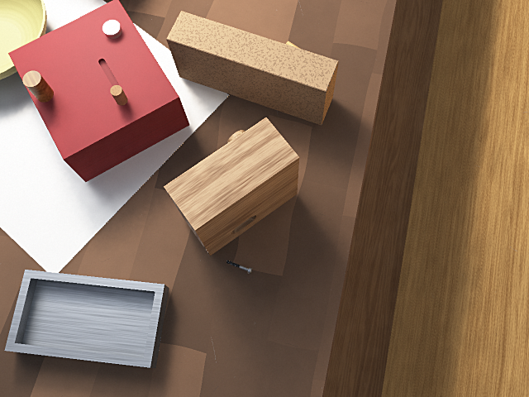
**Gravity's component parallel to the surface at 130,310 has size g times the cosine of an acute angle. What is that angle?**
90°

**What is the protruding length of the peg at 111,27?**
0.008 m

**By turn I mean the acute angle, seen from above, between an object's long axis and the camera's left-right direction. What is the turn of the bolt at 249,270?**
22°

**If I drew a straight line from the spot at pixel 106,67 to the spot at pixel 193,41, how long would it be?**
0.107 m

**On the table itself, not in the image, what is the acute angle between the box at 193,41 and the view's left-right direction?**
22°

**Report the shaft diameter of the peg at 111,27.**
0.021 m

